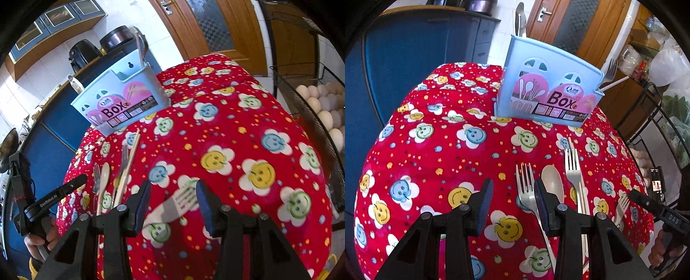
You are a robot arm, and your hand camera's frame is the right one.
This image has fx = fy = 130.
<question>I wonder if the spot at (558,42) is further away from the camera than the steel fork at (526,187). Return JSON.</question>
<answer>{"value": true}</answer>
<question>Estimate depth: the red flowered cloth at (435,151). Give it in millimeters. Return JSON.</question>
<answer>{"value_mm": 145}</answer>
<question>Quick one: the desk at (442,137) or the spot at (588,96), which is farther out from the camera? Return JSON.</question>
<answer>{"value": "spot at (588,96)"}</answer>
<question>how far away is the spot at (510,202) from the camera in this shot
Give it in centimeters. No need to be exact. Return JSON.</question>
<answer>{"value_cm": 14}</answer>
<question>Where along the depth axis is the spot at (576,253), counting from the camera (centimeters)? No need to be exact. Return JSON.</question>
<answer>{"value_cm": 4}</answer>
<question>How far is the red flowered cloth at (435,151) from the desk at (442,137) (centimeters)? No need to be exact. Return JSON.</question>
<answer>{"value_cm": 2}</answer>
